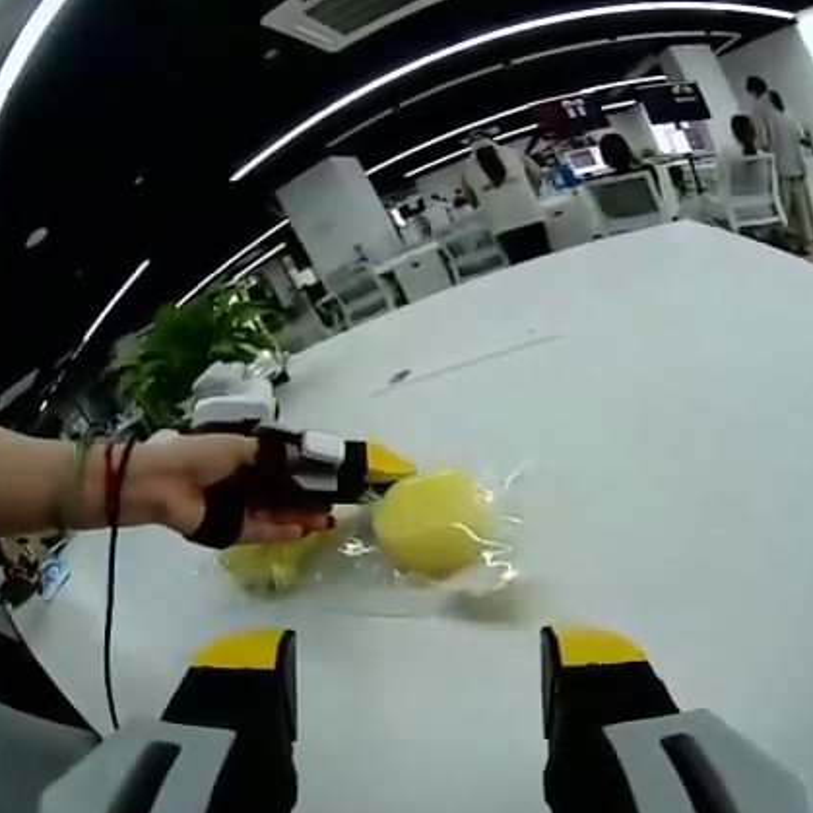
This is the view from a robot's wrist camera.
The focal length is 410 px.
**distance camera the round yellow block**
roughly 0.256 meters

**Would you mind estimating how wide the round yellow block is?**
roughly 0.076 meters

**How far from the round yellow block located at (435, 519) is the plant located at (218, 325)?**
roughly 0.722 meters

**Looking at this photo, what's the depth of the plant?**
roughly 0.752 meters

